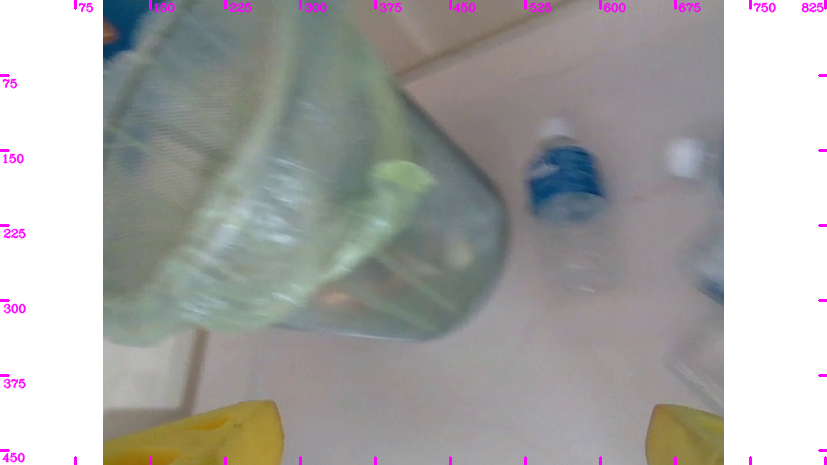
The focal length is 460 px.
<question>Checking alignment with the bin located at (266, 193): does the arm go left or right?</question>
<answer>My answer: left.</answer>
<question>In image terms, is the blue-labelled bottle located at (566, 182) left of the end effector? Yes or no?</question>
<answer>No.</answer>
